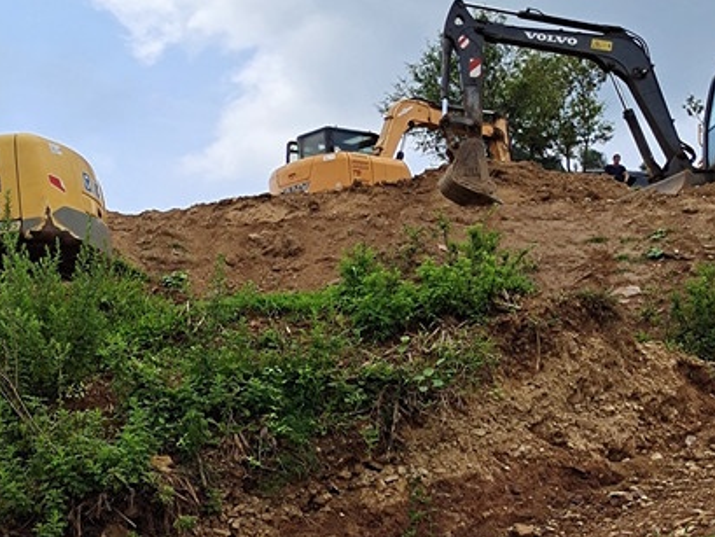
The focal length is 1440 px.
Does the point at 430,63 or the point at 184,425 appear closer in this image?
the point at 184,425

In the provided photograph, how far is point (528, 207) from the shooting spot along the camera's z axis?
16.7 metres

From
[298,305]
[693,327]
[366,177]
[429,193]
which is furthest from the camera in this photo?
[366,177]

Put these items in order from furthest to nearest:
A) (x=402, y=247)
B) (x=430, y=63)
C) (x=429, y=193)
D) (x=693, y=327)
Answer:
(x=430, y=63) > (x=429, y=193) > (x=402, y=247) > (x=693, y=327)

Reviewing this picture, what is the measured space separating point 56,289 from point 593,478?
10.6 ft

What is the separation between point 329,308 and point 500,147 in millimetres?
15049

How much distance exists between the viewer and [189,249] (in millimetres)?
16967

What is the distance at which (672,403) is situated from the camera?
928 centimetres

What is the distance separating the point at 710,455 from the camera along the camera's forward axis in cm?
880

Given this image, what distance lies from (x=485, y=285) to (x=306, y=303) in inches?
48.5

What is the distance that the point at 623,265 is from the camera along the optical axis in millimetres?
13920

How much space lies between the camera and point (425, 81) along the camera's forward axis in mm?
40657

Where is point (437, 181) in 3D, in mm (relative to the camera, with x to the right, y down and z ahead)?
(1022, -1122, 18479)

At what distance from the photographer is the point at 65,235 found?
12180 millimetres

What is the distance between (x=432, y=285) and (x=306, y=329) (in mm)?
848

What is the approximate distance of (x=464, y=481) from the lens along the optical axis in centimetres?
782

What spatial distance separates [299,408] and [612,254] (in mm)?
7014

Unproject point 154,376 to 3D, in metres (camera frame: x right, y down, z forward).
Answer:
(-1.09, 0.58, 7.68)

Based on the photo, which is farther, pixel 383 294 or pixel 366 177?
pixel 366 177

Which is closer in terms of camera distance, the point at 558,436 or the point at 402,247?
the point at 558,436

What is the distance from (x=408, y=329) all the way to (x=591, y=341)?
1.21 metres

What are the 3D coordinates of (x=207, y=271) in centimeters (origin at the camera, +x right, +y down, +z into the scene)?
(-168, 4, 1601)

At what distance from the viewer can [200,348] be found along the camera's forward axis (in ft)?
26.2
